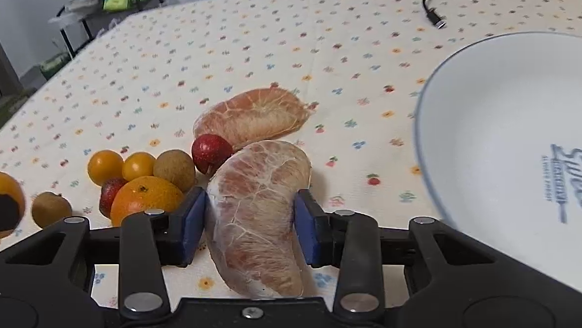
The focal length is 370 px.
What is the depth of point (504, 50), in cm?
19.8
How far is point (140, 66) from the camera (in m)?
0.38
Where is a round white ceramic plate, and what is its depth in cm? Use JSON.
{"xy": [525, 125], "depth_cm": 17.8}
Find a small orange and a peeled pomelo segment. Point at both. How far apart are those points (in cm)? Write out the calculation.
Small orange: at (105, 164), depth ≈ 22.6 cm
Peeled pomelo segment: at (251, 192), depth ≈ 12.9 cm
Difference in the image plane ≈ 9.5 cm
Depth difference = 22.6 - 12.9 = 9.7 cm
Distance = √(difference in the image plane² + depth difference²) = √(9.5² + 9.7²) = 13.6 cm
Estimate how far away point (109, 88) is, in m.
0.36
